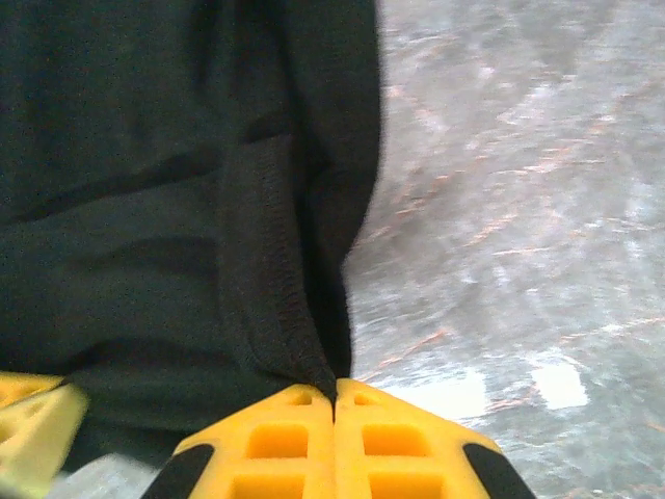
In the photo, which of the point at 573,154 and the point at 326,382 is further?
the point at 573,154

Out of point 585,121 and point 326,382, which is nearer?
point 326,382

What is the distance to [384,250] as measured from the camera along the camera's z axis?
0.551 feet

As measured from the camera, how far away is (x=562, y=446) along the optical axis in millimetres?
163

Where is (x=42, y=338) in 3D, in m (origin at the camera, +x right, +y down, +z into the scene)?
(-0.139, 0.044, 0.190)

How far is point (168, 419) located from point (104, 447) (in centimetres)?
3.9

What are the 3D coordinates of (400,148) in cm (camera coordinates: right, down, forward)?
(2.5, -3.9, 16.2)

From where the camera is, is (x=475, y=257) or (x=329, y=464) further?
(x=475, y=257)

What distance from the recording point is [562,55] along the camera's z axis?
0.480 feet

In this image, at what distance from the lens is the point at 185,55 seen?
167mm

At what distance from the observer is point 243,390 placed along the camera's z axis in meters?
0.17

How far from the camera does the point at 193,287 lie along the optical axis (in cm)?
17.5

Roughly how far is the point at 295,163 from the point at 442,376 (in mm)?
106

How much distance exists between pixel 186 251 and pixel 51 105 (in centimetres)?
9.3

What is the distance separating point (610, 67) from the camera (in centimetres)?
14.4

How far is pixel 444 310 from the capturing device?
0.17 meters

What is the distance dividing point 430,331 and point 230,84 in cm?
13.0
